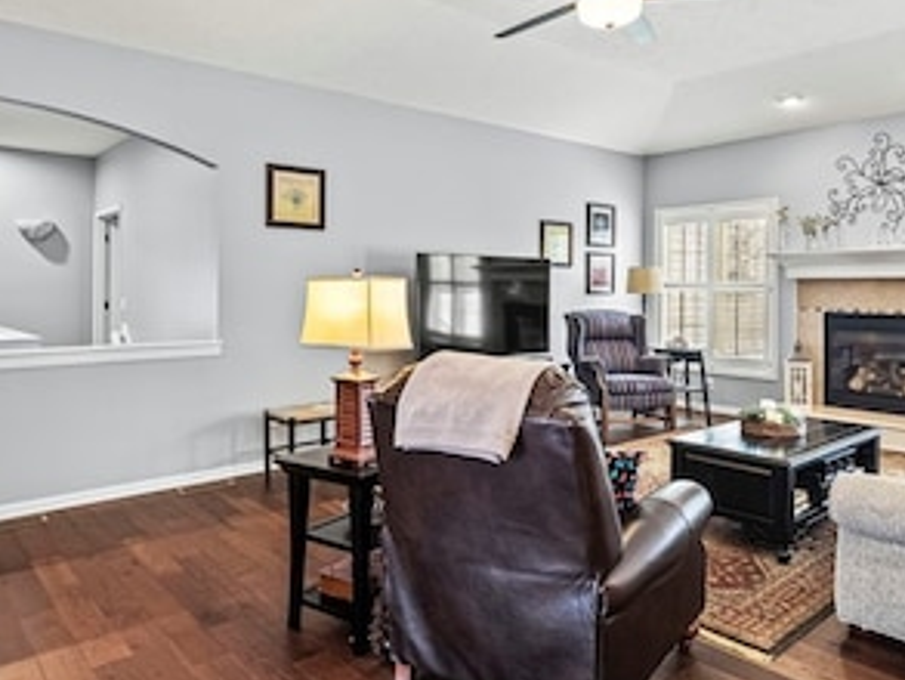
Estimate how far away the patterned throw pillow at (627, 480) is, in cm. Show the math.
Opposite edges: (628, 449), (625, 519)
Physical span ≈ 23.8 cm
Apparent span = √((628 - 625)² + (519 - 449)²) = 70 px
Focal length ≈ 740 px
Depth = focal length · physical span / apparent span = 740 · 23.8 / 70 = 251.6 cm
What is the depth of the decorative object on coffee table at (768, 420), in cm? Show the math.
Opposite edges: (739, 418), (804, 423)
Physical span ≈ 34.7 cm
Apparent span = √((804 - 739)² + (423 - 418)²) = 65 px
Depth = focal length · physical span / apparent span = 740 · 34.7 / 65 = 395.0 cm
